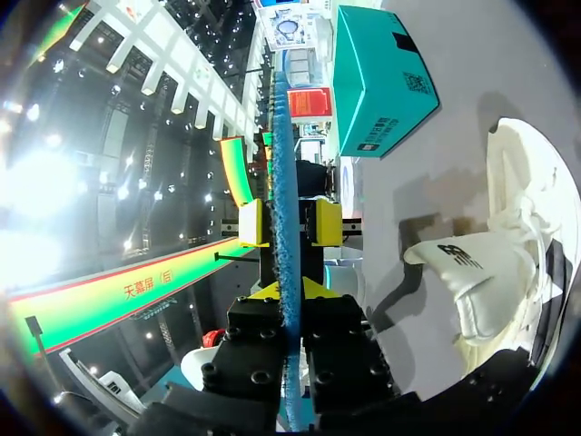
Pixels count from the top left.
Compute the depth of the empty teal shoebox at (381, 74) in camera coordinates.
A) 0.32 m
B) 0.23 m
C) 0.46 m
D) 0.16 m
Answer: B
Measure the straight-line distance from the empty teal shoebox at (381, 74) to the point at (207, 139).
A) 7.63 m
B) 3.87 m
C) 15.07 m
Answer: A
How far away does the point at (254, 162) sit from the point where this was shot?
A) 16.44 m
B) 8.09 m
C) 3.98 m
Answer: B
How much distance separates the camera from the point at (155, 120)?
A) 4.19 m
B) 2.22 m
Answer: A
